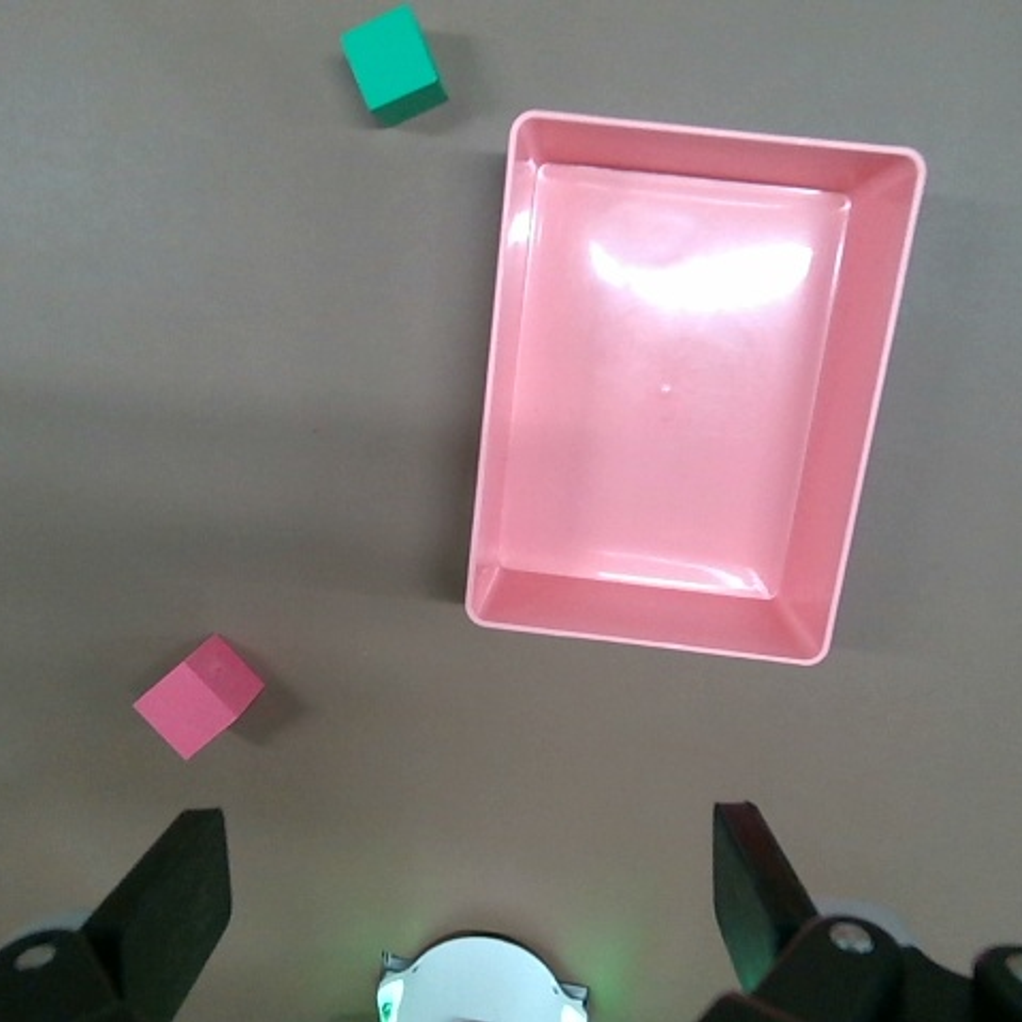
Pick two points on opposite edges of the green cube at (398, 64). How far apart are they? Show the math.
Real size ≈ 5.0 cm
Opposite edges: (356, 82), (429, 52)
Size in pixels = √((429 − 356)² + (82 − 52)²) = 79 px
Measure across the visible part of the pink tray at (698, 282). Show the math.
Real size ≈ 32.5 cm
Opposite edges: (667, 645), (719, 133)
Size in pixels = √((719 − 667)² + (645 − 133)²) = 515 px
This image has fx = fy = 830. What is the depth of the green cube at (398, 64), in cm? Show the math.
Depth = focal length × real size / size in pixels = 830 × 5.0 / 79 = 52.5 cm
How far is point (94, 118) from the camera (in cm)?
58.6
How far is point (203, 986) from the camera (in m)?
0.769
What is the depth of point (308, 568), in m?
0.658
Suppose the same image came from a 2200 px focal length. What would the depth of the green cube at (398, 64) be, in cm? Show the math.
Depth = focal length × real size / size in pixels = 2200 × 5.0 / 79 = 139.2 cm
